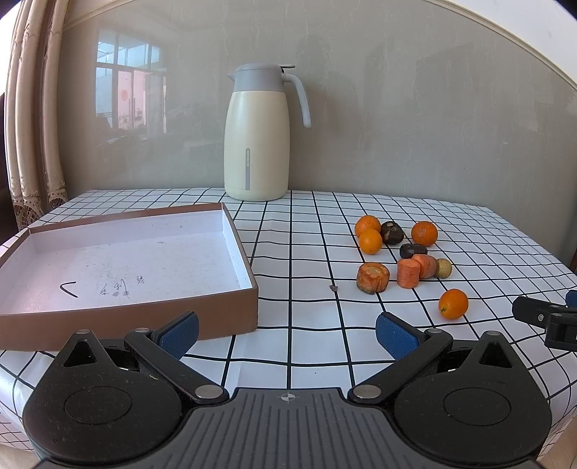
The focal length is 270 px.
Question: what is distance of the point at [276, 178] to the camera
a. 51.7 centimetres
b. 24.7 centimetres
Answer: a.

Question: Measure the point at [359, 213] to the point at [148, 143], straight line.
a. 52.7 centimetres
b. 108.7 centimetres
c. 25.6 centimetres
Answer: a.

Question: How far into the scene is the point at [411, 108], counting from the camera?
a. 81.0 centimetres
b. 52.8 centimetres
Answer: b.

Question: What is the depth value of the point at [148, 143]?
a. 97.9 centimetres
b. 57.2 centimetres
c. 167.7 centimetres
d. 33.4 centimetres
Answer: b.

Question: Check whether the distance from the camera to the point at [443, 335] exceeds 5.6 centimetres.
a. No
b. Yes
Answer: b.

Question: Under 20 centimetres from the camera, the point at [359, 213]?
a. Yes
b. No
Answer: b.

